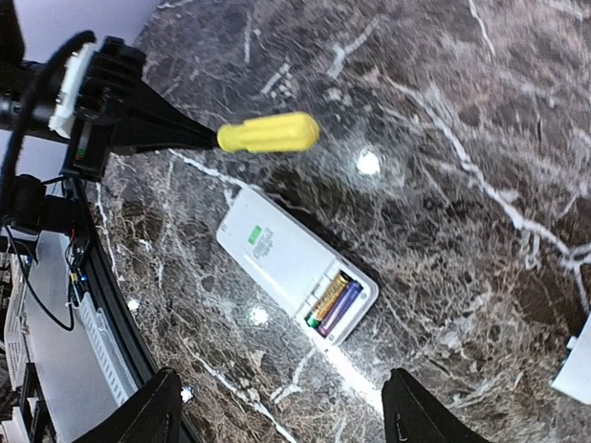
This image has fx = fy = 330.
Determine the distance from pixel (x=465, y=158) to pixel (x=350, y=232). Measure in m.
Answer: My estimate is 0.095 metres.
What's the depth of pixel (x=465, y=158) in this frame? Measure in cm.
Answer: About 19.3 centimetres.
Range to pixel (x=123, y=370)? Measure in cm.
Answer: Maybe 34.7 centimetres.
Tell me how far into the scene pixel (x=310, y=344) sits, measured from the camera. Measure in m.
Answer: About 0.231 metres from the camera.
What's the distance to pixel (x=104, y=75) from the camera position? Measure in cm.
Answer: That's 11.4 centimetres.
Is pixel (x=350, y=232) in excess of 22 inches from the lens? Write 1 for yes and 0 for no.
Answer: 0
